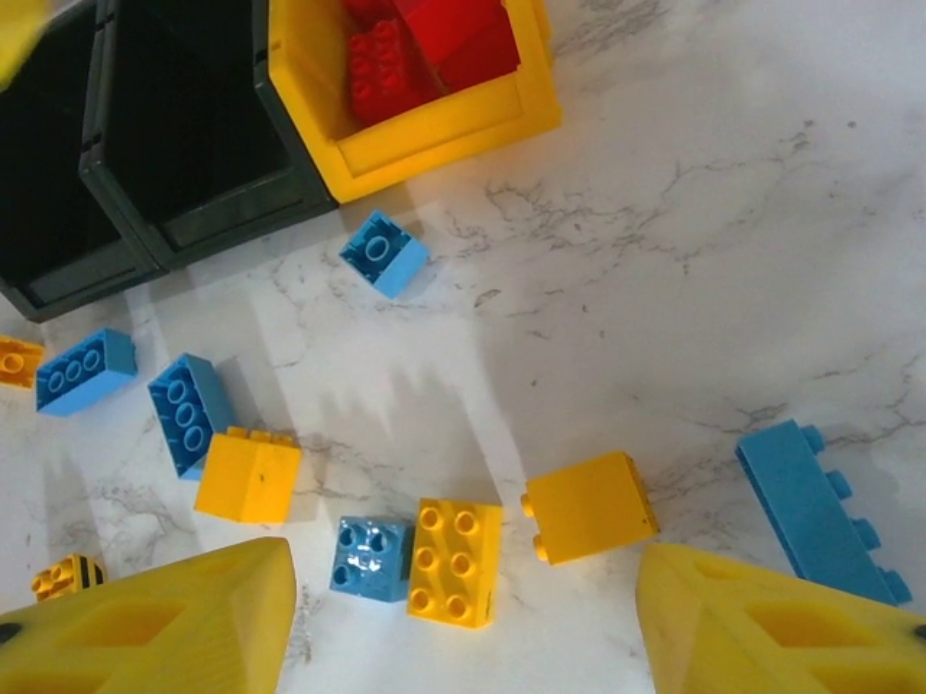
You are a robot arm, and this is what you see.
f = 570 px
### Suppose the frame were flipped horizontally; would the long blue brick at column 818, row 506 then be rightward of the yellow six-stud brick at column 456, row 561?
no

### Suppose the long blue brick at column 818, row 506 and the yellow six-stud brick at column 456, row 561 trade spots. Would the long blue brick at column 818, row 506 then be the one farther right in the image?
no

